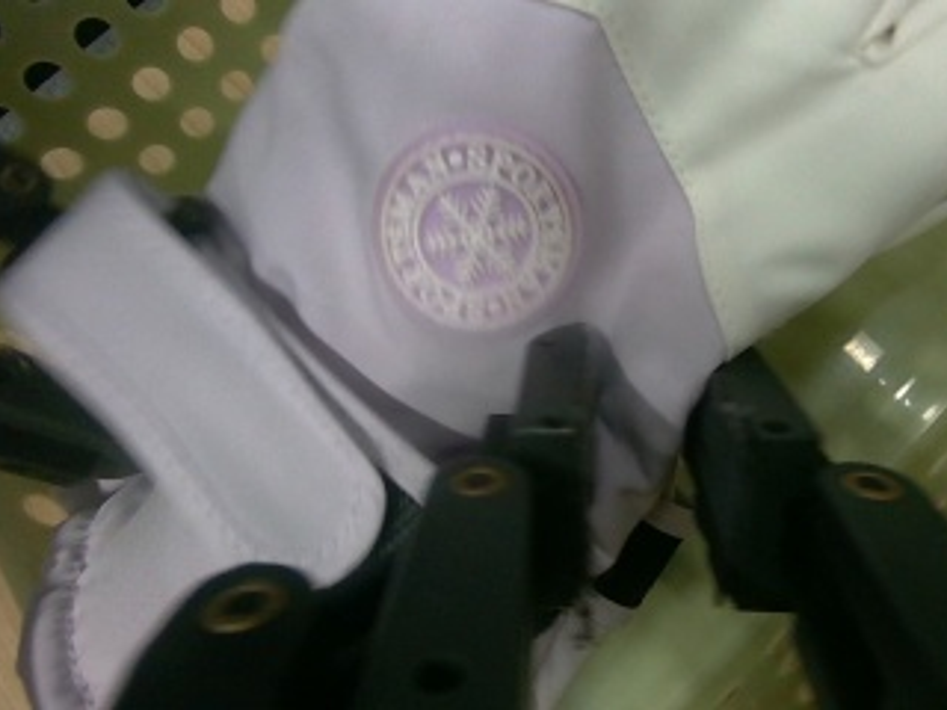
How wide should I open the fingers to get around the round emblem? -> Close to 0.027 m.
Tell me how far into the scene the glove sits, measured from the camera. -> I'd estimate 0.087 m.
